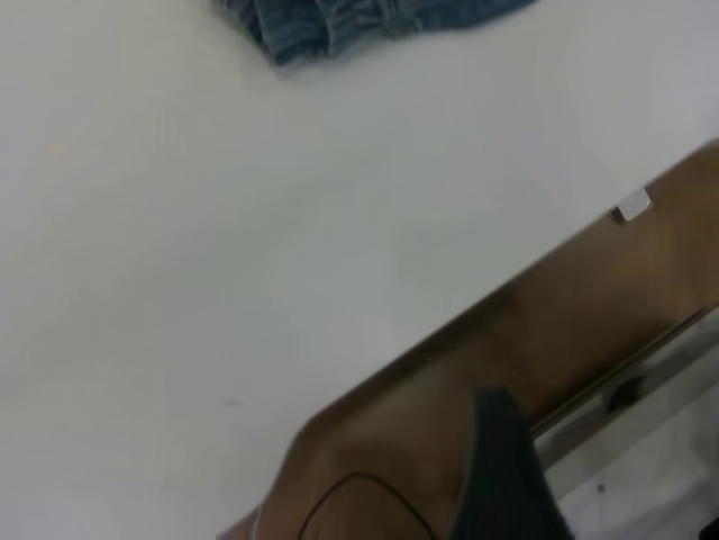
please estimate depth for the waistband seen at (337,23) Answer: about 443 mm
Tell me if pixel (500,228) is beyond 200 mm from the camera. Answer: yes
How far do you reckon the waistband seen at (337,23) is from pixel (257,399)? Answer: about 242 mm
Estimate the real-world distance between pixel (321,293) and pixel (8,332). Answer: about 183 mm
